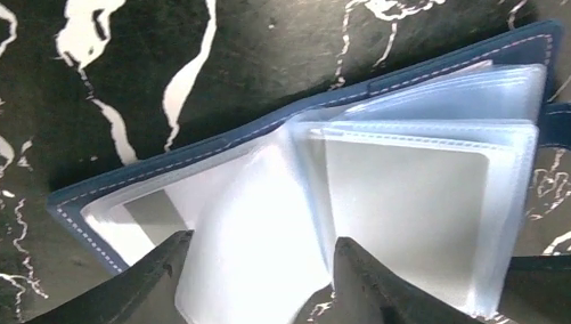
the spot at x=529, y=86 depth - 15.1 cm.
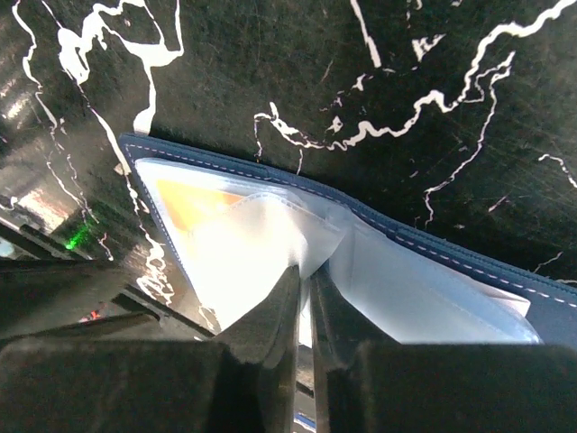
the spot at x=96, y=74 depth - 12.8 cm.
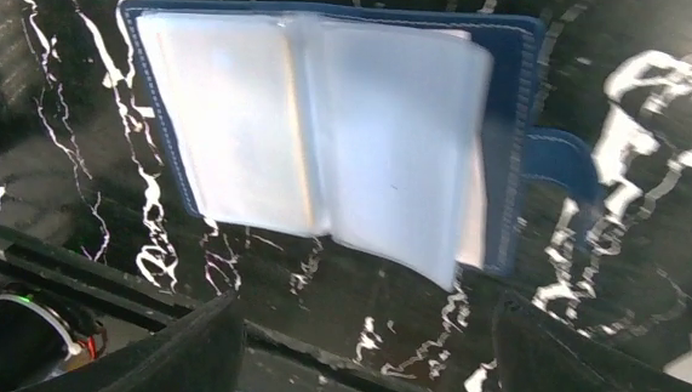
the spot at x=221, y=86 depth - 21.1 cm.
